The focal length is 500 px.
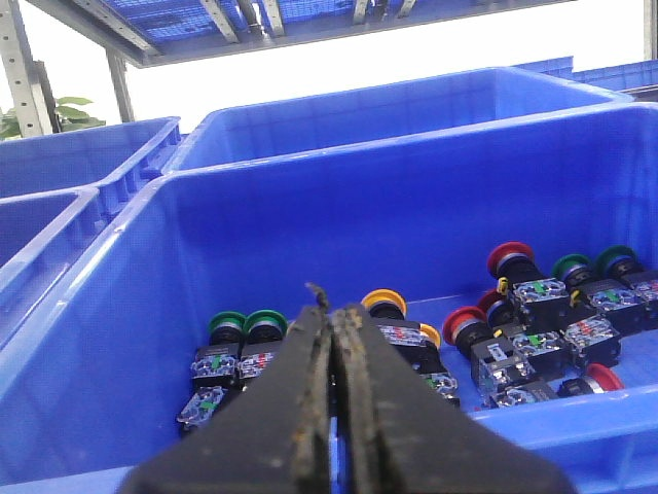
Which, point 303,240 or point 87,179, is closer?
point 303,240

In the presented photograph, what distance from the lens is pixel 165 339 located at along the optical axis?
0.357 metres

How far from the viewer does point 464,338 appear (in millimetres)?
385

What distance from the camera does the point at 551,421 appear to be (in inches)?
5.77

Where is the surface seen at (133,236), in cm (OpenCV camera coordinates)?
(-13.1, 0.8, 33.6)

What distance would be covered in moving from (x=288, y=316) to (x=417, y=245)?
13.8cm

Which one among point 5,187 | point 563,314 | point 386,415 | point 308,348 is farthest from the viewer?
point 5,187

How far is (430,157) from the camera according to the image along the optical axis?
424mm

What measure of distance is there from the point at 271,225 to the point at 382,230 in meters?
0.098

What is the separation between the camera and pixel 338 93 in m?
0.721

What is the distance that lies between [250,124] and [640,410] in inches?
25.06

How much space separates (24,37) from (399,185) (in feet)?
3.920

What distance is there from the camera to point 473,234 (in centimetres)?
45.4

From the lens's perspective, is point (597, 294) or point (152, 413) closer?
point (152, 413)

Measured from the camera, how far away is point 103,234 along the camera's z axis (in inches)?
12.67

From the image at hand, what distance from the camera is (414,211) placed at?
44.1 centimetres

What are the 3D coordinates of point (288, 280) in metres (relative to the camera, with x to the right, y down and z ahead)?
(-0.038, 0.051, 0.460)

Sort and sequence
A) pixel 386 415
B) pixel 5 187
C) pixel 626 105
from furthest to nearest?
pixel 5 187
pixel 626 105
pixel 386 415

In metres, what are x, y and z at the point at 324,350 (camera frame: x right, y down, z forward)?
(-0.001, 0.027, 0.107)

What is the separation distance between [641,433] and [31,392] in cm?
22.1

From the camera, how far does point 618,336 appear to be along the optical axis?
0.364 metres

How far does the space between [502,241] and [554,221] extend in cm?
4.9
